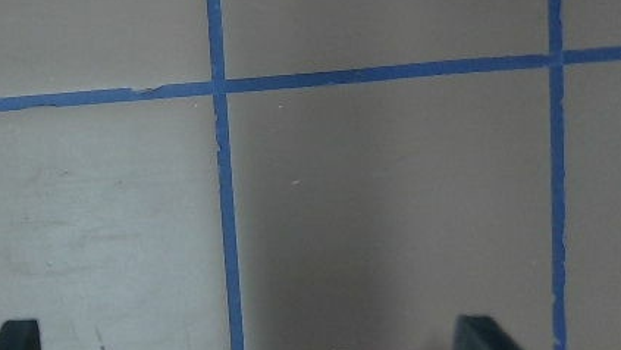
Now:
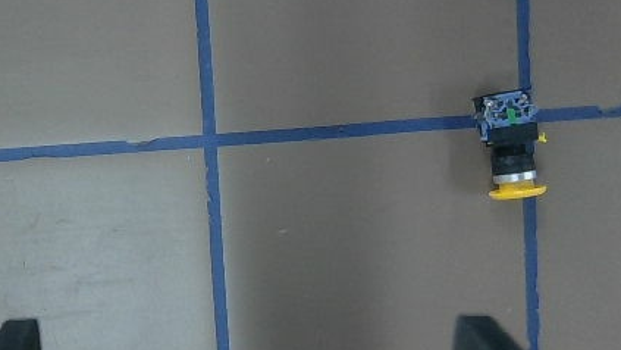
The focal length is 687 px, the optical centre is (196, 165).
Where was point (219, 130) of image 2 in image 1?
[229, 75]
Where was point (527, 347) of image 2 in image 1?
[552, 301]
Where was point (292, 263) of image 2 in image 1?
[307, 216]
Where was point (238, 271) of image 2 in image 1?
[250, 224]
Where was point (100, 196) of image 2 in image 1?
[104, 147]
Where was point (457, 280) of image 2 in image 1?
[479, 231]
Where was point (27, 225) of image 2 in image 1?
[28, 178]
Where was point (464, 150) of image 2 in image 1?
[489, 94]
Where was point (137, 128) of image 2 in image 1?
[142, 75]
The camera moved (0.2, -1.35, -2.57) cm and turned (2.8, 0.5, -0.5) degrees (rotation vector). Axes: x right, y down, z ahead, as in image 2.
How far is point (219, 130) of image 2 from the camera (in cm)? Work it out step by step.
Match in image 1: (229, 75)
Lens distortion: small
Corrected for the turn = (229, 75) rotated by (-2.8, -0.5, 0.5) degrees = (223, 109)
Shift in y = 109 − 130 = -21 px
Pixels from centre = 109 − 165 = -56 px
Depth = (focal length × move down − pixels from centre × move ahead) ÷ shift = (687 × (-1.35) − (-56) × (-2.57)) ÷ (-21) = (-927.45 − 143.92) ÷ (-21) = -1071.37 ÷ (-21) = 51.0 cm
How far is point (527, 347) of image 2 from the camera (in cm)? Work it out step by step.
Match in image 1: (552, 301)
Lens distortion: small
Corrected for the turn = (552, 301) rotated by (-2.8, -0.5, 0.5) degrees = (547, 339)
Shift in x = 547 − 527 = 20 px
Pixels from centre = 547 − 196 = 351 px
Depth = (focal length × move right − pixels from centre × move ahead) ÷ shift = (687 × 0.2 − 351 × (-2.57)) ÷ 20 = (137.4 − (-902.07)) ÷ 20 = 1039.47 ÷ 20 = 52.0 cm
